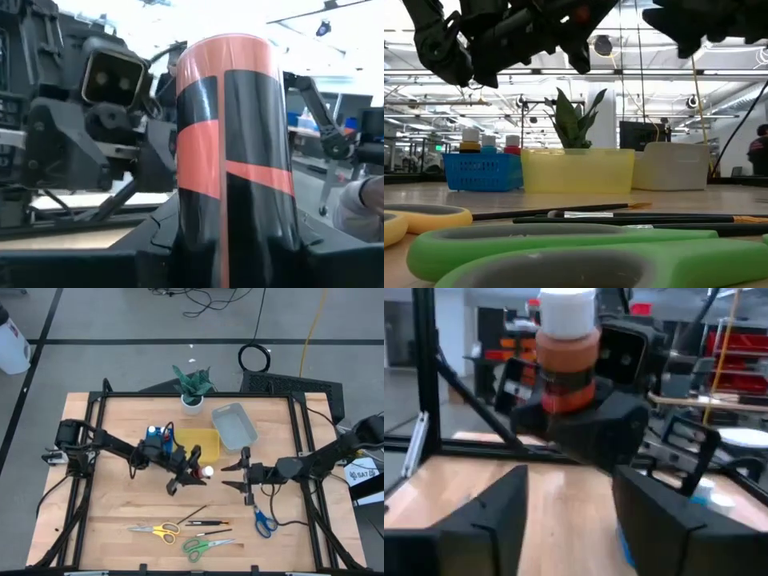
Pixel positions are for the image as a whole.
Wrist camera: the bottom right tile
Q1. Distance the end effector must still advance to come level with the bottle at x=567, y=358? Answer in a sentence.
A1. The fingertips would come level with the bottle at x=567, y=358 after a forward move of 0.072 m.

